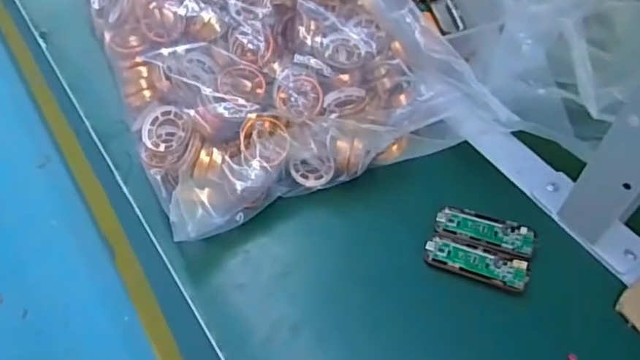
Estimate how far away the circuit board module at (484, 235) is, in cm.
45.6
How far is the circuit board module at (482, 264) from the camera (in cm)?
44.1
